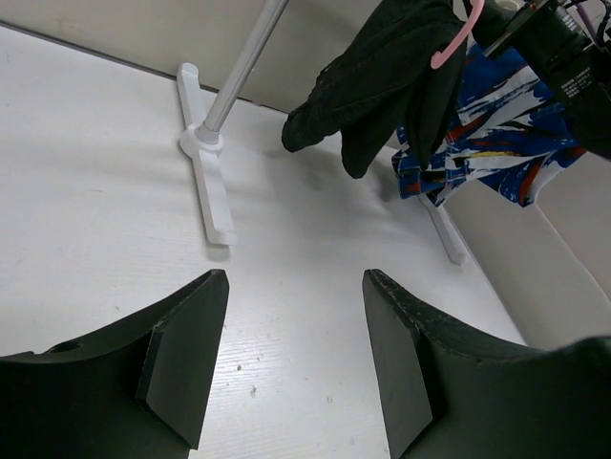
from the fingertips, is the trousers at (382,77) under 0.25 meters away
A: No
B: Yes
A: No
